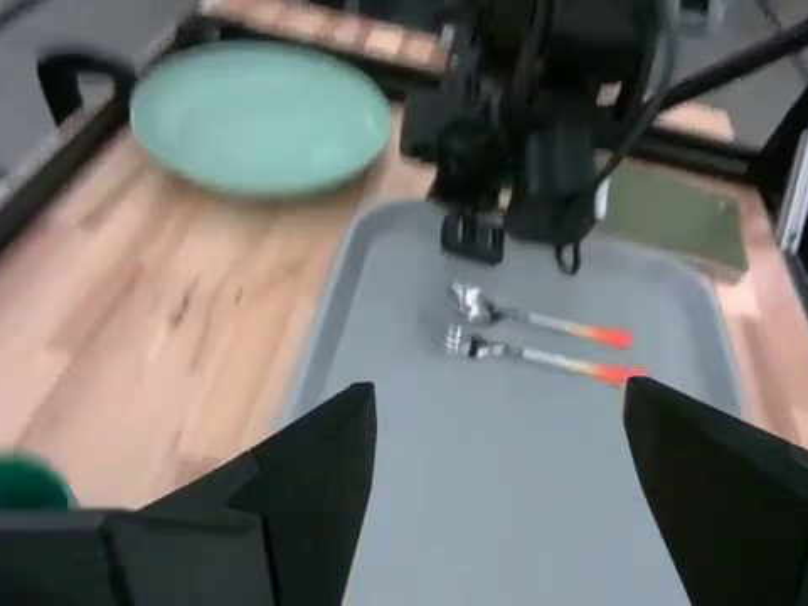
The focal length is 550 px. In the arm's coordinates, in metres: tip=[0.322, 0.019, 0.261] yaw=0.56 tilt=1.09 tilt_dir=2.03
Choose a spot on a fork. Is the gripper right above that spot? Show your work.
Fork: at (465, 344)
Where the gripper would land: below the image
Offset right in the image ≈ 0.054 m
Offset up in the image ≈ 0.225 m
Image right, in the arm's axes = (cos(yaw), sin(yaw)) = (cos(0.56), sin(0.56)) = (0.847, 0.531)
Image up, in the arm's axes = (-sin(yaw), cos(yaw)) = (-0.531, 0.847)
Move = offset right × image right + offset up × image up = 0.054 × (0.847, 0.531) + 0.225 × (-0.531, 0.847) = (-0.074, 0.219) m
Goal = tip + move = (0.322, 0.019) + (-0.074, 0.219) = (0.248, 0.238) m
Distance to move = √((-0.074)² + 0.219²) = 0.231 m
Lined up (within 0.02 m)? 0.231 ≥ 0.02, so no
